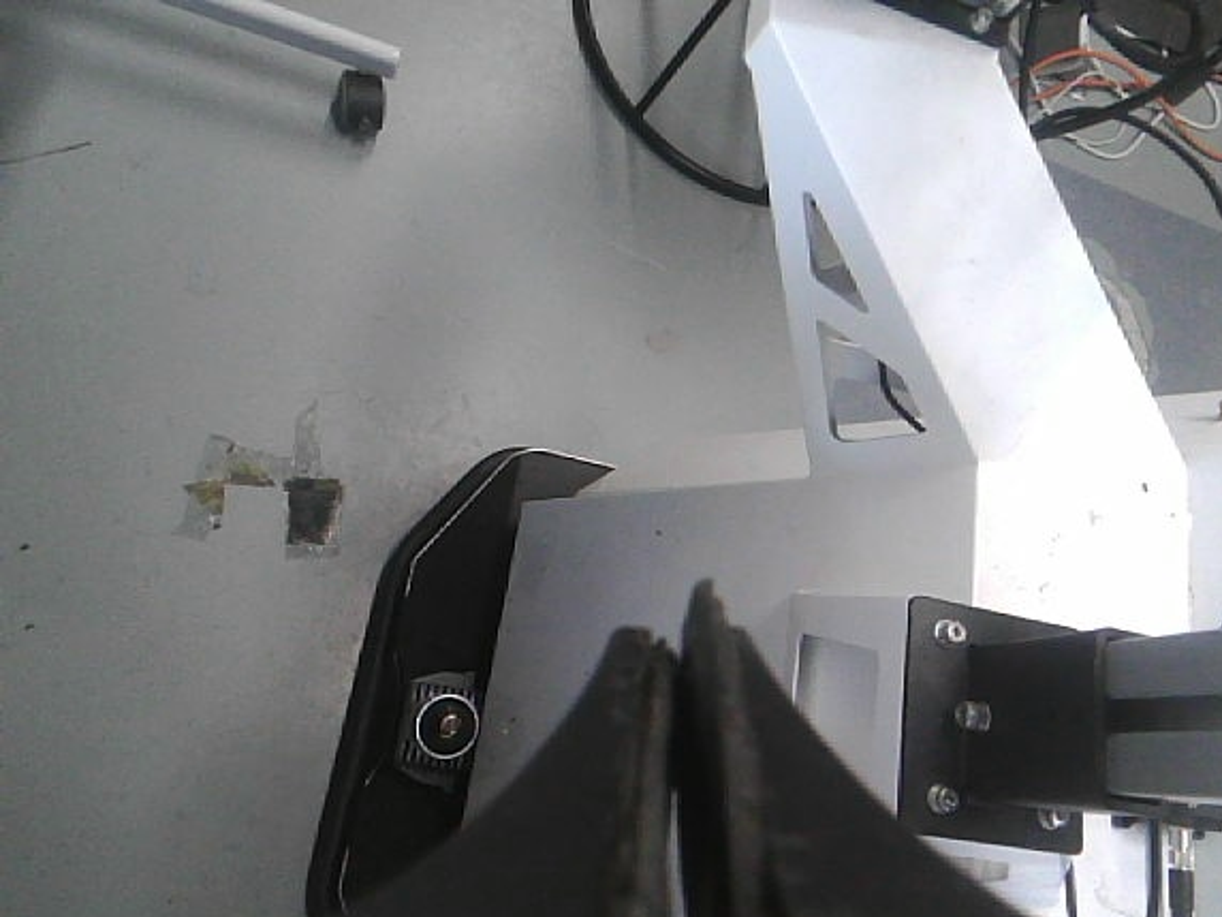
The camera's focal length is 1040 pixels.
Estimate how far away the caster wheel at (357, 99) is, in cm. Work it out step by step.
True size ≈ 6.4 cm
Edge pixels: (357, 71), (357, 137)
Size in the image = 137 − 71 = 66 px
Distance = focal length × true size / size in the image = 1040 × 6.4 / 66 = 100.8 cm
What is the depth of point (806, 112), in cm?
40.0
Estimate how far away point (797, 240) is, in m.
0.46
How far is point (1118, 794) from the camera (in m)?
0.28
